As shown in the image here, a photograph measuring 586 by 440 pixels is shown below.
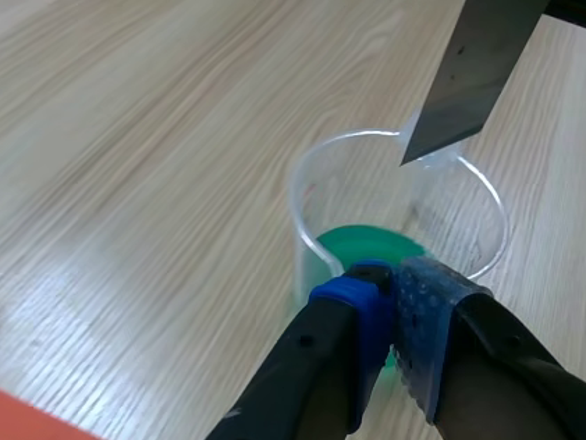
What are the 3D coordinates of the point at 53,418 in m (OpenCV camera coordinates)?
(-0.106, 0.088, 0.247)

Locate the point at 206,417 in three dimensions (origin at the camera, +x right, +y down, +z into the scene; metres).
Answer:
(-0.039, 0.090, 0.249)

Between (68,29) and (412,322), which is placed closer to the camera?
(412,322)

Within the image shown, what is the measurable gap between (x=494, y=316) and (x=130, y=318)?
0.741ft

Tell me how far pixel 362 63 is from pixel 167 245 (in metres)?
0.232

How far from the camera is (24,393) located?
255 mm

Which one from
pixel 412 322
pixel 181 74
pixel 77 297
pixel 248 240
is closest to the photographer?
pixel 412 322

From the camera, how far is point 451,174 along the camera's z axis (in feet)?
0.857

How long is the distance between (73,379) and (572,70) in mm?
455

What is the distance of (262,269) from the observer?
0.307 m

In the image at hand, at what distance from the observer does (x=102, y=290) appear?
293mm

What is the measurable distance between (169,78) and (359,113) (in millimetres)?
141

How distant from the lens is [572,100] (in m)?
0.438

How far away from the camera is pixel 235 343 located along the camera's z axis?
0.903 ft

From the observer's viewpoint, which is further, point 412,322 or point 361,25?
point 361,25

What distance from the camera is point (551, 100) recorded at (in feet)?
1.428

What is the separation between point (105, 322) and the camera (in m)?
0.281

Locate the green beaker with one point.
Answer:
[319, 188]
